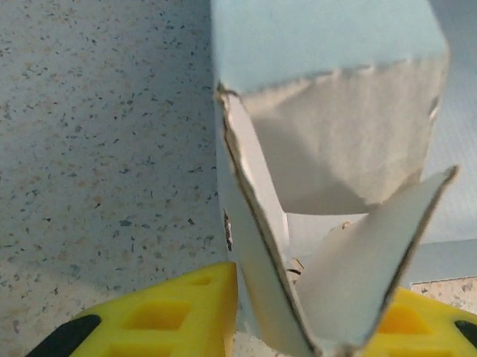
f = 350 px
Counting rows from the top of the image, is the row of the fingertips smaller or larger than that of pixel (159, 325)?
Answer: smaller
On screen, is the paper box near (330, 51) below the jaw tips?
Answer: no
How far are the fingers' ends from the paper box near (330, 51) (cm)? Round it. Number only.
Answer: 7
